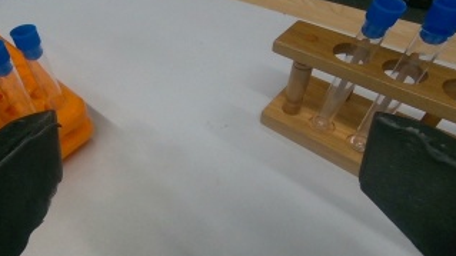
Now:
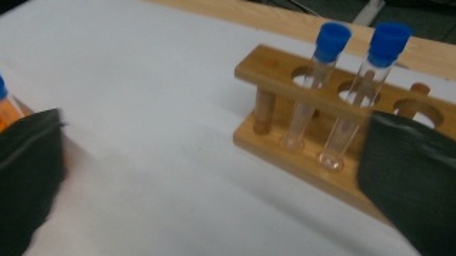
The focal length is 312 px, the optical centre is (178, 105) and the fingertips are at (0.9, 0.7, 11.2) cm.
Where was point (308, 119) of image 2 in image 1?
[341, 102]
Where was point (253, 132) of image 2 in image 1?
[282, 111]
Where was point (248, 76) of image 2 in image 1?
[287, 49]
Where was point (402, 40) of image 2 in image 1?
out of view
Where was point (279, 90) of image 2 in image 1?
[320, 64]
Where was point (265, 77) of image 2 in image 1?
[305, 51]
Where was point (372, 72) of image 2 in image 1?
[417, 54]
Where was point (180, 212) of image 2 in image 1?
[205, 185]
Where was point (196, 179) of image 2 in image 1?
[222, 154]
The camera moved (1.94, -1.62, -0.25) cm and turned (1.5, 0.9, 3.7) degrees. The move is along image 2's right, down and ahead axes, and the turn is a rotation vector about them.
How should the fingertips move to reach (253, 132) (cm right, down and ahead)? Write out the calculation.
Match in image 1: (282, 111)
Lens distortion: small
Without the rotation = (282, 111) rotated by (-1.5, -0.9, -3.7) degrees = (277, 113)
Disparity in x = 277 - 253 = 24 px
Pixels from centre = 277 - 178 = 99 px
Depth = (focal length * move right - pixels from centre * move ahead) / disparity = (312 * 1.94 - 99 * (-0.25)) / 24 = (605.28 - (-24.75)) / 24 = 630.03 / 24 = 26.3 cm
Right of the camera = (x - centre x) * depth / focal length = (253 - 178) * 26.3 / 312 = 6.3 cm
Down from the camera = (y - centre y) * depth / focal length = (132 - 105) * 26.3 / 312 = 2.3 cm
Offset = (right, down, depth) - fingertips = (6.3, 2.3, 26.3) - (0.9, 0.7, 11.2) = (5.4, 1.6, 15.1) cm
Between the fingers? no
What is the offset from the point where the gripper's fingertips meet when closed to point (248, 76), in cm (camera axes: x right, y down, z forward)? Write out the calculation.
Match in image 1: (287, 49)
Lens distortion: small
Without the rotation = (287, 49) rotated by (-1.5, -0.9, -3.7) degrees = (278, 51)
Disparity in x = 278 - 248 = 30 px
Pixels from centre = 278 - 178 = 100 px
Depth = (focal length * move right - pixels from centre * move ahead) / disparity = (312 * 1.94 - 100 * (-0.25)) / 30 = (605.28 - (-25)) / 30 = 630.28 / 30 = 21.0 cm
Right of the camera = (x - centre x) * depth / focal length = (248 - 178) * 21.0 / 312 = 4.7 cm
Down from the camera = (y - centre y) * depth / focal length = (76 - 105) * 21.0 / 312 = -2.0 cm
Offset = (right, down, depth) - fingertips = (4.7, -2.0, 21.0) - (0.9, 0.7, 11.2) = (3.8, -2.7, 9.8) cm
Between the fingers? no
